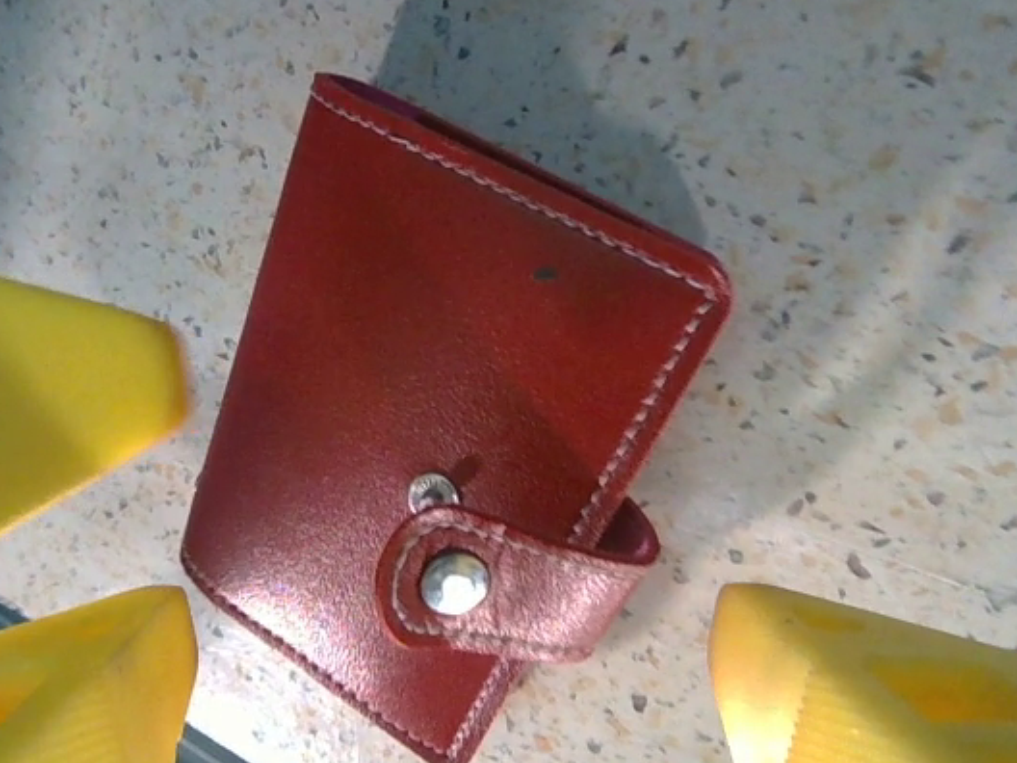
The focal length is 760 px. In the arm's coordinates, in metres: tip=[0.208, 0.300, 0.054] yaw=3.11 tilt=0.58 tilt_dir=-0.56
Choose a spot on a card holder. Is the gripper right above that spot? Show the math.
Card holder: pixel (469, 351)
Spot straight below the gripper: (494, 583)
Gap right in the image ≈ -0.010 m
Gap up in the image ≈ 0.030 m
Image right, in the arm's axes = (cos(yaw), sin(yaw)) = (cos(3.11), sin(3.11)) = (-1.000, 0.032)
Image up, in the arm's axes = (-sin(yaw), cos(yaw)) = (-0.032, -1.000)
Move = gap right × image right + gap up × image up = -0.010 × (-1.000, 0.032) + 0.030 × (-0.032, -1.000) = (0.009, -0.030) m
Target = tip + move = (0.208, 0.300) + (0.009, -0.030) = (0.217, 0.270) m
Length of the move = √(0.009² + (-0.030)²) = 0.031 m
Lined up (within 0.02 m)? 0.031 ≥ 0.02, so no
